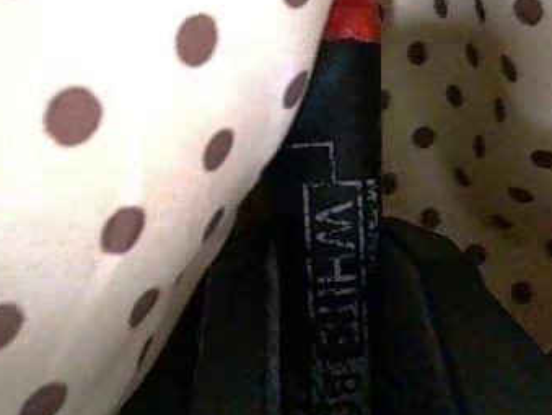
the black marker @ (336, 124) observed depth: 3.3 inches.
the point at (134, 197) observed depth: 2.3 inches.
the point at (482, 288) observed depth: 2.9 inches.
the point at (233, 122) observed depth: 2.6 inches.
the point at (534, 352) observed depth: 2.7 inches.
the point at (111, 345) observed depth: 2.5 inches.
